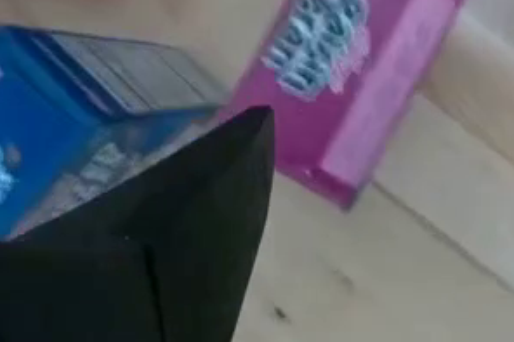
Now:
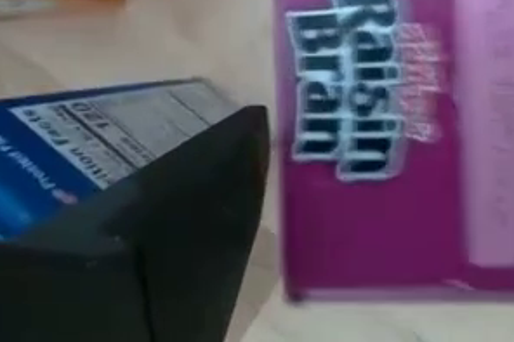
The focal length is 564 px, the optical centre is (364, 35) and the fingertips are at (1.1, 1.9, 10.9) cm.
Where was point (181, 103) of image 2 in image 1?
[165, 62]
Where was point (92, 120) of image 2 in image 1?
[105, 55]
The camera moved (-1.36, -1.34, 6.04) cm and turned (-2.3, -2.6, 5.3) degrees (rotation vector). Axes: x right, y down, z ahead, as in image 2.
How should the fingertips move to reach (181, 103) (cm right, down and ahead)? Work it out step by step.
In image 1: (165, 62)
Lens distortion: small
Without the rotation = (165, 62) rotated by (2.3, 2.6, -5.3) degrees = (196, 56)
Shift in y = 56 - 103 = -47 px
Pixels from centre = 56 - 35 = 21 px
Depth = (focal length * move down - pixels from centre * move ahead) / shift = (564 * (-1.34) - 21 * 6.04) / (-47) = (-755.76 - 126.84) / (-47) = -882.6 / (-47) = 18.8 cm
Right of the camera = (x - centre x) * depth / focal length = (181 - 364) * 18.8 / 564 = -6.1 cm
Down from the camera = (y - centre y) * depth / focal length = (103 - 35) * 18.8 / 564 = 2.3 cm
Offset = (right, down, depth) - fingertips = (-6.1, 2.3, 18.8) - (1.1, 1.9, 10.9) = (-7.2, 0.4, 7.9) cm
Would closing now pinch that exact spot? no
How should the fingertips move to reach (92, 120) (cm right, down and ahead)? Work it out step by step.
In image 1: (105, 55)
Lens distortion: small
Without the rotation = (105, 55) rotated by (2.3, 2.6, -5.3) degrees = (138, 54)
Shift in y = 54 - 120 = -66 px
Pixels from centre = 54 - 35 = 19 px
Depth = (focal length * move down - pixels from centre * move ahead) / shift = (564 * (-1.34) - 19 * 6.04) / (-66) = (-755.76 - 114.76) / (-66) = -870.52 / (-66) = 13.2 cm
Right of the camera = (x - centre x) * depth / focal length = (92 - 364) * 13.2 / 564 = -6.4 cm
Down from the camera = (y - centre y) * depth / focal length = (120 - 35) * 13.2 / 564 = 2.0 cm
Offset = (right, down, depth) - fingertips = (-6.4, 2.0, 13.2) - (1.1, 1.9, 10.9) = (-7.5, 0.1, 2.3) cm
Would closing now pinch that exact spot? no
